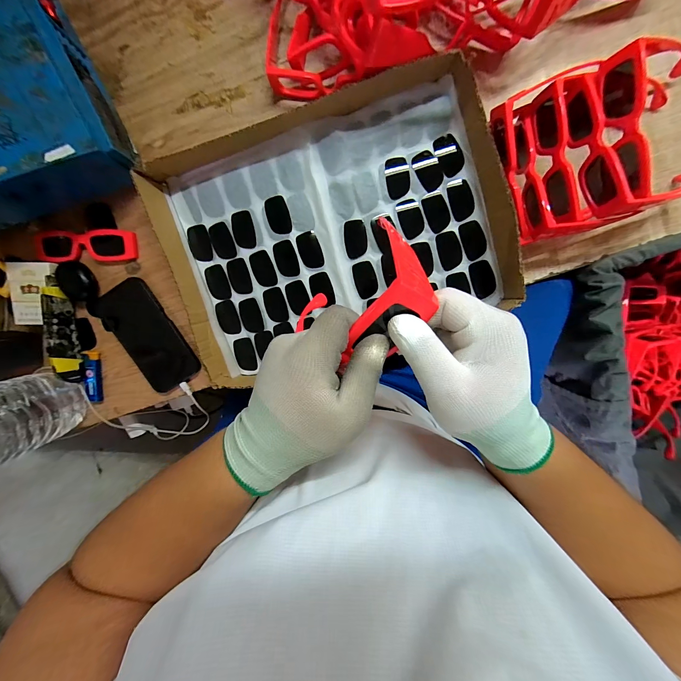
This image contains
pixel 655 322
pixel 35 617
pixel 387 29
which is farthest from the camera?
pixel 655 322

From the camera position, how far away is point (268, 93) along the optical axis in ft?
1.312

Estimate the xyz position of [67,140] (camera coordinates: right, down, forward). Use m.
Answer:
(-0.298, -0.219, 0.328)

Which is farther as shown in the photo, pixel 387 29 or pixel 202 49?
pixel 202 49

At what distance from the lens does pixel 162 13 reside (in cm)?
39.0

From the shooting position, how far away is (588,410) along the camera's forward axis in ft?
1.545

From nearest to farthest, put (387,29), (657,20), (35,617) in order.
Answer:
(35,617)
(387,29)
(657,20)

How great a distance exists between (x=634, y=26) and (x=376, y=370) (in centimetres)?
54.1

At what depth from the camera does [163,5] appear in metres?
0.388

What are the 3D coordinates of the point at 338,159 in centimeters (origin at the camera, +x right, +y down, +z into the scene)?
(-0.3, -23.5, 39.2)

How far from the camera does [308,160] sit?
395 mm

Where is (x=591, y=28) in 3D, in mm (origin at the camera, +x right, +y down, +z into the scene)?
(303, -377, 364)

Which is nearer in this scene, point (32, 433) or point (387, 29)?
point (387, 29)

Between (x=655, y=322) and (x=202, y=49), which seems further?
(x=655, y=322)

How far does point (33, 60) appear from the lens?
0.320 m

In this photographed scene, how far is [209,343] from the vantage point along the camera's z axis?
1.368ft

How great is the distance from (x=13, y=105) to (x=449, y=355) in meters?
0.507

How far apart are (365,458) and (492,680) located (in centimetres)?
14.2

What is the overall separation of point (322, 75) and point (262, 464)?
458mm

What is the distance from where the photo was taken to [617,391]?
0.431 m

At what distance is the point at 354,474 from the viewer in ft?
0.828

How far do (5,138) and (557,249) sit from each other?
0.663 metres

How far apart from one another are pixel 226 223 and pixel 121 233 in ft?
0.512
